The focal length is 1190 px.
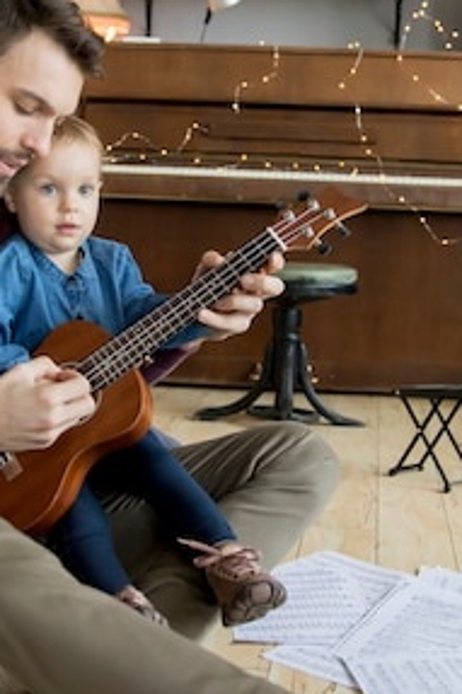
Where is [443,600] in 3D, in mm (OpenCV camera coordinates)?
(332, 395, 1895)

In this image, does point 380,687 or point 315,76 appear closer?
point 380,687

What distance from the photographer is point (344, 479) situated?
276 cm

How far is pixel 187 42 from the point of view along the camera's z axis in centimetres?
400

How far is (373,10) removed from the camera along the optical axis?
4111 mm

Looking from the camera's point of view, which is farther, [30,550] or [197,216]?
[197,216]

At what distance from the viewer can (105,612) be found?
3.84 feet

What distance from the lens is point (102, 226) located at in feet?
12.4

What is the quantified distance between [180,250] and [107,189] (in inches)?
12.8

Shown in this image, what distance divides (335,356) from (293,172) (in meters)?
0.63

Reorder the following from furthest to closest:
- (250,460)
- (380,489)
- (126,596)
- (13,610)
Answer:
(380,489) > (250,460) > (126,596) > (13,610)

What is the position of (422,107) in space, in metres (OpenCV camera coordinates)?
(0.60, -0.76, 3.71)

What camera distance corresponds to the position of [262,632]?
5.78ft

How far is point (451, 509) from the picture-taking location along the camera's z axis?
2536 millimetres

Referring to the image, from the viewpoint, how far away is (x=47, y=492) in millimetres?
1520

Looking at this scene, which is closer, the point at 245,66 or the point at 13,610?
the point at 13,610

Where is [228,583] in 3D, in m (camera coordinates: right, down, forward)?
(0.00, 0.30, 1.54)

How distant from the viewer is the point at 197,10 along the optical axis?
164 inches

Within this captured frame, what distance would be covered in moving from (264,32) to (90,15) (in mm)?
679

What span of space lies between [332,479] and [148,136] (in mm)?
2191

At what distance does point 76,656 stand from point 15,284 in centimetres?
65

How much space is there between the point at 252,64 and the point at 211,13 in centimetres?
37

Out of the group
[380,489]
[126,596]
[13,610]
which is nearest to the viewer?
[13,610]
